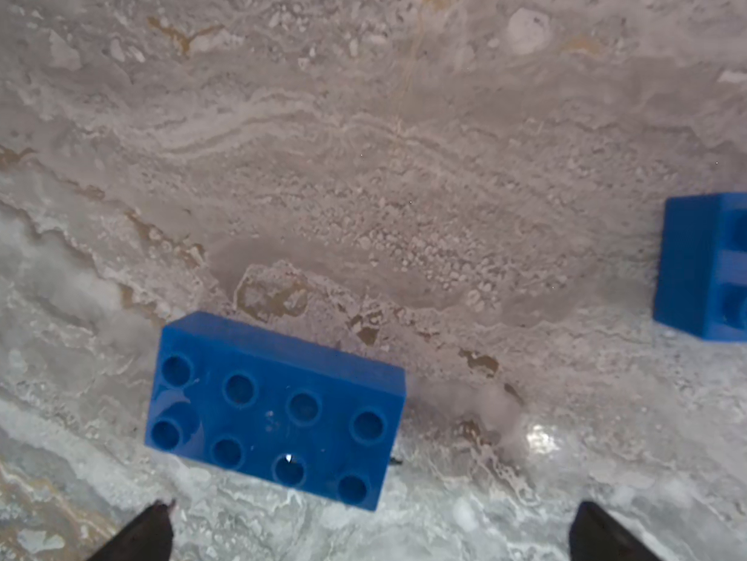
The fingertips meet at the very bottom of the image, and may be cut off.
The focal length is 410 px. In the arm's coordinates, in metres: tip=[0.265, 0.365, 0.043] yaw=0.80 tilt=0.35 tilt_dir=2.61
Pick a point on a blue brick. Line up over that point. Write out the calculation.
Blue brick: at (273, 407)
Going straight down, the gripper lands at: (370, 504)
Error right in the image: about -0.024 m
Error up in the image: about 0.024 m
Image right, in the arm's axes = (cos(yaw), sin(yaw)) = (cos(0.80), sin(0.80)) = (0.697, 0.717)
Image up, in the arm's axes = (-sin(yaw), cos(yaw)) = (-0.717, 0.697)
Move = error right * image right + error up * image up = -0.024 * (0.697, 0.717) + 0.024 * (-0.717, 0.697) = (-0.034, 0.000) m
New position = tip + move = (0.265, 0.365) + (-0.034, 0.000) = (0.231, 0.365) m
Length of the move = sqrt((-0.034)^2 + 0.000^2) = 0.034 m
Lined up before the move (within 0.02 m)? 0.034 >= 0.02, so no
